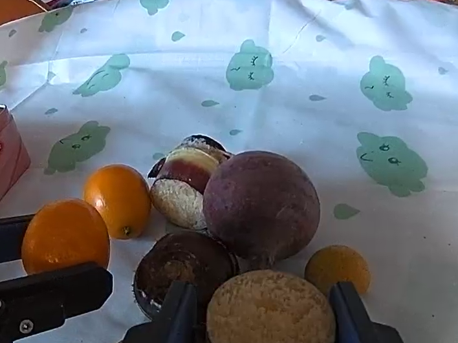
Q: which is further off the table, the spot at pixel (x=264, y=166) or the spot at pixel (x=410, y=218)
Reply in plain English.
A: Of the spot at pixel (x=264, y=166) and the spot at pixel (x=410, y=218), the spot at pixel (x=264, y=166) is higher.
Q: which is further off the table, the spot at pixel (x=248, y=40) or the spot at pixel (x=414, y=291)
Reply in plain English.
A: Of the spot at pixel (x=248, y=40) and the spot at pixel (x=414, y=291), the spot at pixel (x=248, y=40) is higher.
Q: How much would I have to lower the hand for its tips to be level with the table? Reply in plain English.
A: The fingertips are 3.4 cm off the table.
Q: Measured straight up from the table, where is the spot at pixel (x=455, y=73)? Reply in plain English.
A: Relative to the table, the height of the spot at pixel (x=455, y=73) is 1.5 cm.
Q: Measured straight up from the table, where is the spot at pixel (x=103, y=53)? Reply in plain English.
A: Relative to the table, the height of the spot at pixel (x=103, y=53) is 1.6 cm.
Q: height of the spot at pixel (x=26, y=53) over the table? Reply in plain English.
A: The spot at pixel (x=26, y=53) is 2.5 cm above the table.
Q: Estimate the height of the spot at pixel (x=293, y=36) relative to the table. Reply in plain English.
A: Relative to the table, the height of the spot at pixel (x=293, y=36) is 2.6 cm.
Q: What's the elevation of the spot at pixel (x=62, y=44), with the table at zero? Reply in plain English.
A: Measured up from the table, the spot at pixel (x=62, y=44) is at 2.7 cm.
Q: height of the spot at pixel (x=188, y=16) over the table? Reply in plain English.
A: Relative to the table, the height of the spot at pixel (x=188, y=16) is 4.1 cm.
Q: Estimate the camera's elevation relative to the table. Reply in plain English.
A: The camera is 14.6 cm above the table.
